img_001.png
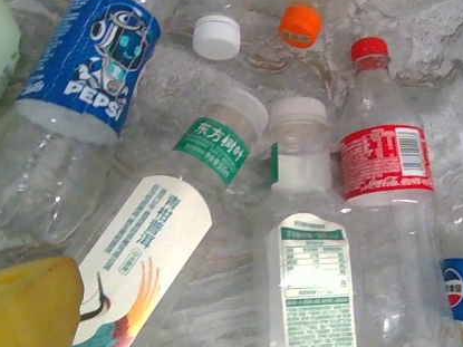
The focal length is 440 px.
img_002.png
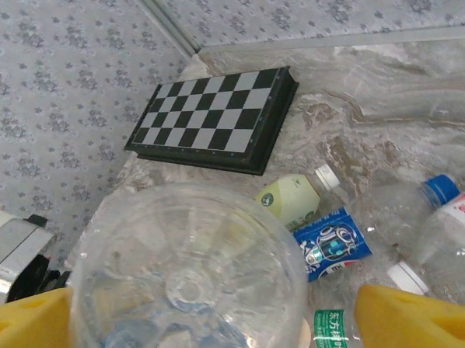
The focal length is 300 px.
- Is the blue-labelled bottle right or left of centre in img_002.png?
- Right
